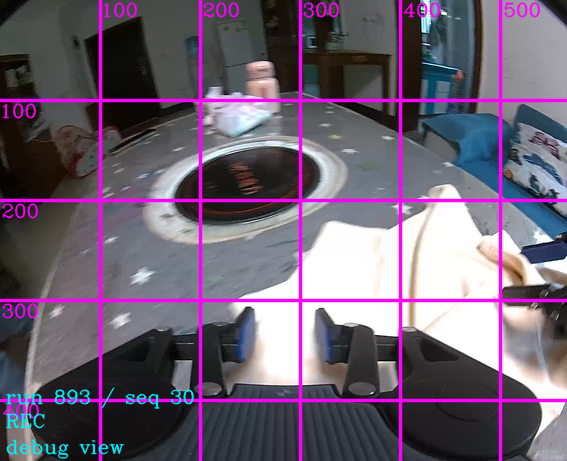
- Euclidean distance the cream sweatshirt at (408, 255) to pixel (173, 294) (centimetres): 23.1
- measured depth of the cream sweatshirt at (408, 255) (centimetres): 22.6
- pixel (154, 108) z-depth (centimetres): 366.1
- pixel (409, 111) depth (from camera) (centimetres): 211.8
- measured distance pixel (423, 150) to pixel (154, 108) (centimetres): 466.8
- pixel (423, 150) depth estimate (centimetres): 43.0
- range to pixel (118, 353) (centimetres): 7.0
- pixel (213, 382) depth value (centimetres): 6.3
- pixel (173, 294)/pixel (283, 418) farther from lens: pixel (173, 294)
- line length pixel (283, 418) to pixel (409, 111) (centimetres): 276.4
